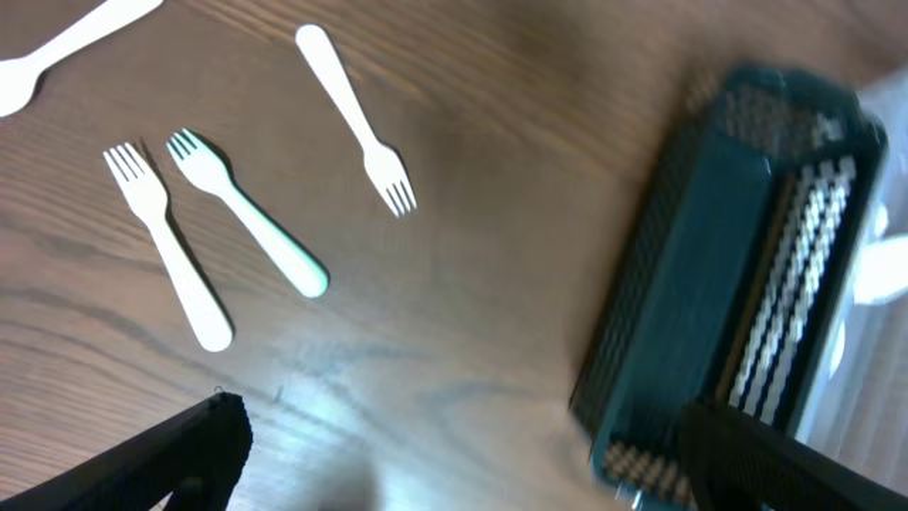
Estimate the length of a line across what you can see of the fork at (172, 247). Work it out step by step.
Actual size ~ 16.7 cm
Edge pixels: (120, 145), (225, 348)
Size in pixels = sqrt((225 - 120)**2 + (348 - 145)**2) = 229 px
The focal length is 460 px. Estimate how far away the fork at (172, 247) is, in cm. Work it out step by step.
Distance from the camera = focal length * actual size / size in pixels = 460 * 16.7 / 229 = 33.5 cm
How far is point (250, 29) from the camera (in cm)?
34.7
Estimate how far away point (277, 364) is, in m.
0.345
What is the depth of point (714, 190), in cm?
38.6
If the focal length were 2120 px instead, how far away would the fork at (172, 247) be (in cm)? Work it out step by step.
Distance from the camera = focal length * actual size / size in pixels = 2120 * 16.7 / 229 = 154.6 cm
